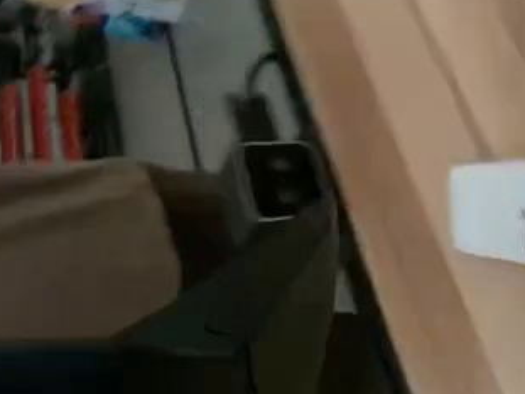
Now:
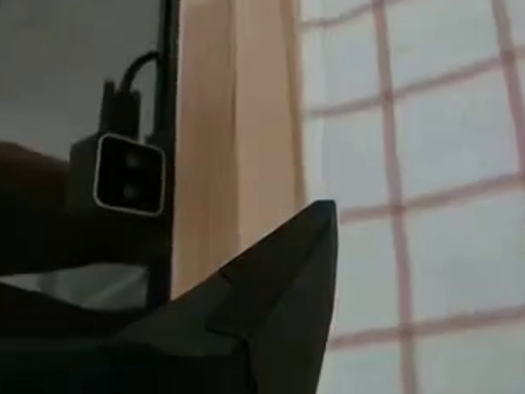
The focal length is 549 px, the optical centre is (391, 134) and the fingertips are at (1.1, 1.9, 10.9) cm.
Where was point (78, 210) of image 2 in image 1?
[240, 230]
